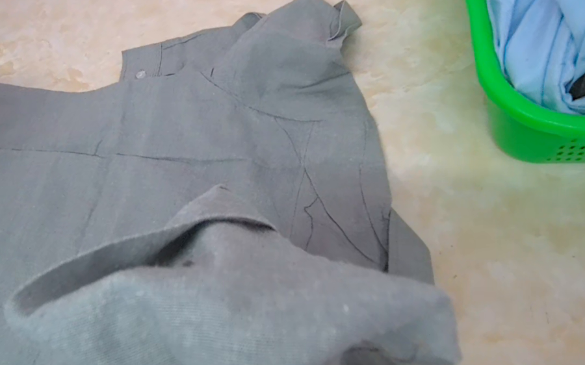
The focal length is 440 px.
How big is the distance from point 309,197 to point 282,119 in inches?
3.67

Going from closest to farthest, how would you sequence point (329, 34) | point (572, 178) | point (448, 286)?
point (448, 286) < point (572, 178) < point (329, 34)

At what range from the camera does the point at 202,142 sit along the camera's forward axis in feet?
1.479

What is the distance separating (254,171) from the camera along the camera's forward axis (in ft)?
1.397

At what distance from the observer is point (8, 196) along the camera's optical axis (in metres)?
0.437

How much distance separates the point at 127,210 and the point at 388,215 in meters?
0.246

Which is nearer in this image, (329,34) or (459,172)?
(459,172)

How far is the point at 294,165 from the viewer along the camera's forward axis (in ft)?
1.399

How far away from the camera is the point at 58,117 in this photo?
49.3cm

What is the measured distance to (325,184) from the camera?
0.413 m

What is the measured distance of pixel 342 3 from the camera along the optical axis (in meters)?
0.527

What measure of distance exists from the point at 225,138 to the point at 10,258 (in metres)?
0.242

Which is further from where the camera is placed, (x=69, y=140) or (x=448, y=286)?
(x=69, y=140)

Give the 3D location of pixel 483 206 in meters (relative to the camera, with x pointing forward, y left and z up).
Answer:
(0.401, -0.162, -0.020)

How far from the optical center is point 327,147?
0.434 m

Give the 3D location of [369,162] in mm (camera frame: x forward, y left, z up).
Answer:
(423, -69, 17)

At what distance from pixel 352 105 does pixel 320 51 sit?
0.064 metres

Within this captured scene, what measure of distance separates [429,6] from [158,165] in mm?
349

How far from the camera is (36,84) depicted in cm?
53.4

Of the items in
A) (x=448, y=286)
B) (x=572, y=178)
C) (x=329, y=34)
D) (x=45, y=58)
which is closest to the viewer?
(x=448, y=286)

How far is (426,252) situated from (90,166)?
34.4cm

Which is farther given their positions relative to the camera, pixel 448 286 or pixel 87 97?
pixel 87 97

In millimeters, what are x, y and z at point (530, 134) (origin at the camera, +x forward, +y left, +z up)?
(370, -183, 35)
